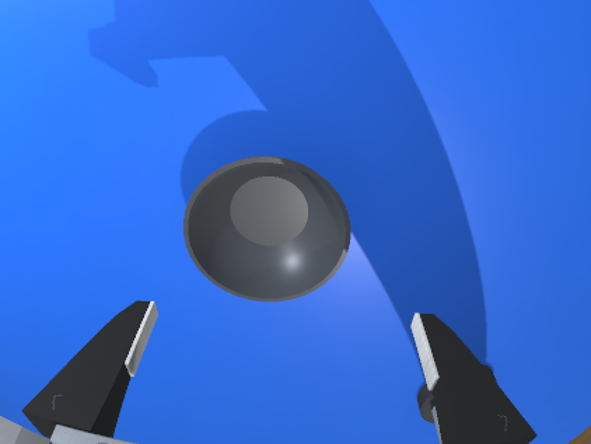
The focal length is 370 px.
| the bowl located at column 266, row 229 range from camera | 25 cm |
| sensor-to-pixel column 94, row 74 distance | 20 cm |
| pixel column 69, row 181 distance from lens | 23 cm |
| nearer the camera, pixel column 206, row 313 or pixel column 420, row 100 | Pixel column 420, row 100 |
| 3D distance between pixel column 206, row 313 and the bowl located at column 266, row 229 | 10 cm |
| camera depth of pixel column 265, row 83 | 21 cm |
